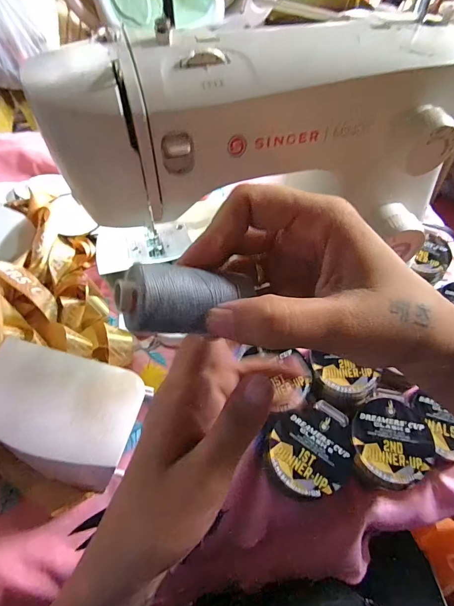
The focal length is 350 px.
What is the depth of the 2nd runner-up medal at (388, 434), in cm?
33.0
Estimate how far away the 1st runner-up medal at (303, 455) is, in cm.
32.1
